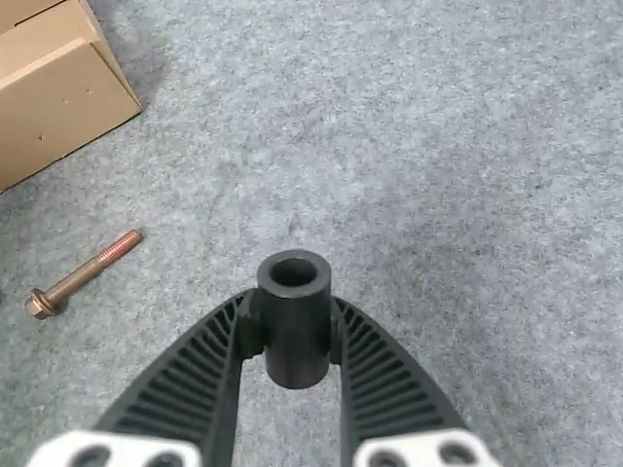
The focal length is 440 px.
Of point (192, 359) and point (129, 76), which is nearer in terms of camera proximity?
point (192, 359)

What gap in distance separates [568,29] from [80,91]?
1.106ft

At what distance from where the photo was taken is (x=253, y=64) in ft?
1.11

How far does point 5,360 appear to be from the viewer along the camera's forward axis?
26.1 centimetres

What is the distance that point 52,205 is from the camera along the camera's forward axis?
0.31 m

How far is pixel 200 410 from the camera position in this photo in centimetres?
8.6

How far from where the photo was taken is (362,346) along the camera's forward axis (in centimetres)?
10.7

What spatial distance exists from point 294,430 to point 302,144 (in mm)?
177

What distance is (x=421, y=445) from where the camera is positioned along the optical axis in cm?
7.4

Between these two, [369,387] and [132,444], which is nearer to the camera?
[132,444]

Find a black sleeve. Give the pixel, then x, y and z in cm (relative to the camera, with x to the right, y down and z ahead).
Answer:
(294,341), at (-0.7, 2.9, 11.9)

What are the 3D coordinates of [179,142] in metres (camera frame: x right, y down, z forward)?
(-0.101, -0.066, 0.315)

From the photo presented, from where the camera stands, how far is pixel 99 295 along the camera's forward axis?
271mm

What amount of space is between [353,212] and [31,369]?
21.1 centimetres

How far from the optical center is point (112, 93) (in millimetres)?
305

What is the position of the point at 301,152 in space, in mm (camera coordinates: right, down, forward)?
(-13, -55, 295)

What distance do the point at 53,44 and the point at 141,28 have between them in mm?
82

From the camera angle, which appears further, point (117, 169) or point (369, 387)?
point (117, 169)
